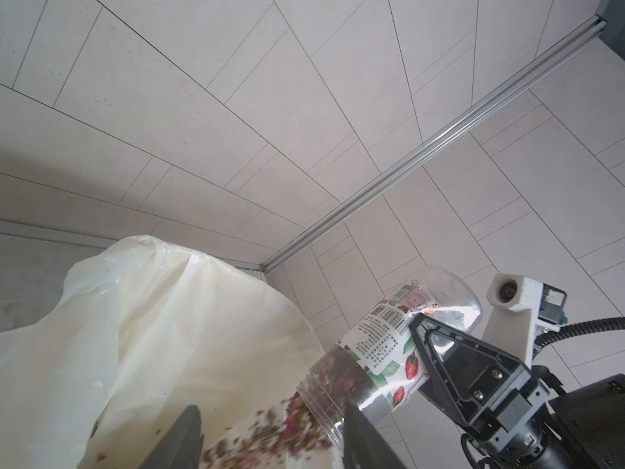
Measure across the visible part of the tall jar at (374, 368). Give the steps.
Actual size ~ 18.4 cm
Edge pixels: (319, 422), (464, 282)
Size in the image = sqrt((464 - 319)**2 + (422 - 282)**2) = 202 px
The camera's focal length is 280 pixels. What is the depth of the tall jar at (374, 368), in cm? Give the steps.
Depth = focal length * actual size / size in the image = 280 * 18.4 / 202 = 25.5 cm
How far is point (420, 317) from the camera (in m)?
0.249
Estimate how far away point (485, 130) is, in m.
0.664
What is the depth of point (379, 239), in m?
0.785
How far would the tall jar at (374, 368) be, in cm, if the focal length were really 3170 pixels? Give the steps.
Depth = focal length * actual size / size in the image = 3170 * 18.4 / 202 = 288.8 cm
